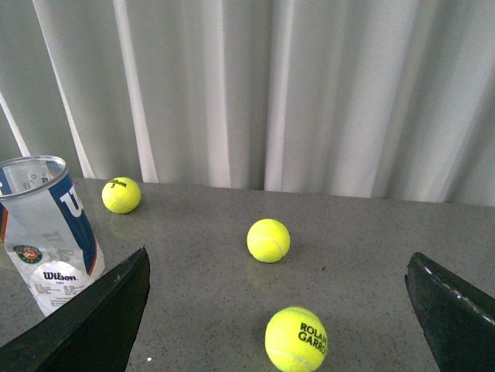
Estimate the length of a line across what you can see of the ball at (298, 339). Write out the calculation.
Physical size ~ 6.5 cm
Endpoints: (265, 339), (326, 339)
Size in pixels = 326 - 265 = 61 px
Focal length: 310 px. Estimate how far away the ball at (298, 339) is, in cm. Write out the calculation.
Depth = focal length * physical size / size in pixels = 310 * 6.5 / 61 = 33.0 cm
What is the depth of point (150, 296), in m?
0.433
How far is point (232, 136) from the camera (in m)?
0.634
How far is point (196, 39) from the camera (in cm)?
56.0
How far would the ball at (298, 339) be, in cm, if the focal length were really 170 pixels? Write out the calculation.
Depth = focal length * physical size / size in pixels = 170 * 6.5 / 61 = 18.1 cm
